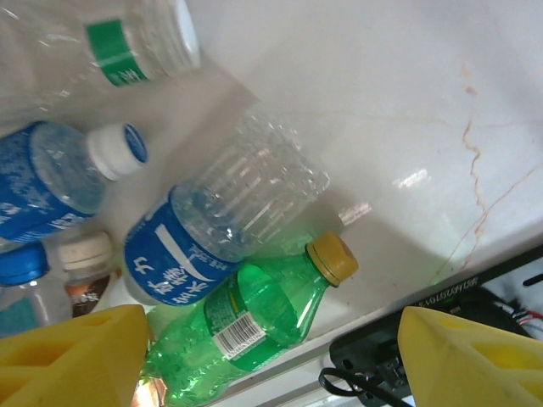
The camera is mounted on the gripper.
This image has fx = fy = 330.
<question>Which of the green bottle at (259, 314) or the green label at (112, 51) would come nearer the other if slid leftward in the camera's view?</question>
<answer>the green bottle</answer>
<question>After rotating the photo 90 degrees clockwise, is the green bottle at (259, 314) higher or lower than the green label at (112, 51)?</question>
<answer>lower</answer>
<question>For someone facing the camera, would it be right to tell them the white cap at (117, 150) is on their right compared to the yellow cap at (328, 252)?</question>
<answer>yes</answer>
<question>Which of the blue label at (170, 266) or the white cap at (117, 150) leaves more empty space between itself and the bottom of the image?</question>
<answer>the white cap</answer>
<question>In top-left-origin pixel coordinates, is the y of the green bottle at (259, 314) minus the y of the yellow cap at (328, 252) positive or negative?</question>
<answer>positive</answer>
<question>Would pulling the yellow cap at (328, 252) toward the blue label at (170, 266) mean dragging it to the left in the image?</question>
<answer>yes</answer>
